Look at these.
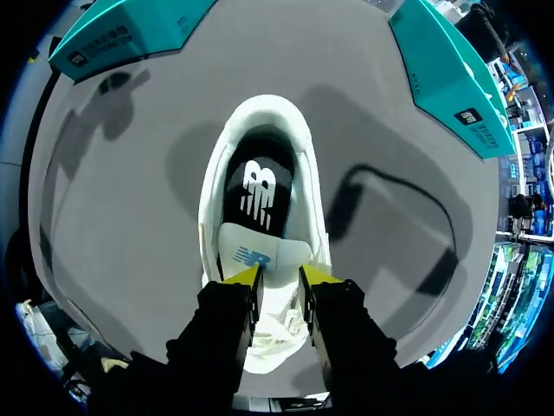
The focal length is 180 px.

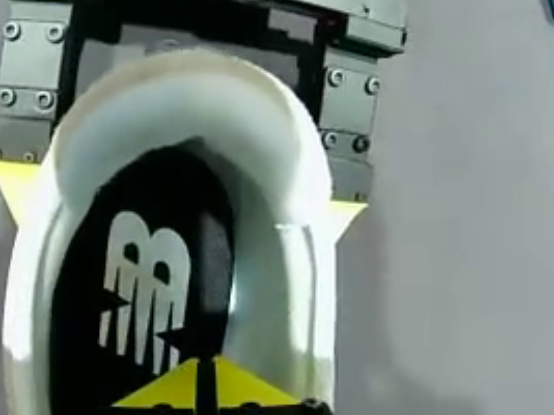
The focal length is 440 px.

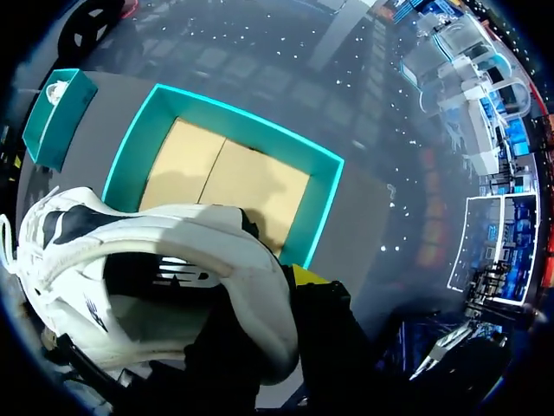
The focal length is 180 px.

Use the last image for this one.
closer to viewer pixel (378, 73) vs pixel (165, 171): pixel (165, 171)
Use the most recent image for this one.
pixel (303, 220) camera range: 36 cm
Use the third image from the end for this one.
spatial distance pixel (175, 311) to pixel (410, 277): 37 cm
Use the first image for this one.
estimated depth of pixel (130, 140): 18 cm
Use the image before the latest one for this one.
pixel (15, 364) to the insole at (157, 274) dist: 5 cm
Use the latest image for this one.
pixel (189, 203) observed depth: 36 cm
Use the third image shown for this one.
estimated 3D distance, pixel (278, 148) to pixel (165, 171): 26 cm
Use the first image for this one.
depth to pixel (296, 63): 21 cm
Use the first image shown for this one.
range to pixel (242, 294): 8 cm
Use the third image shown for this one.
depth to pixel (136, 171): 29 cm
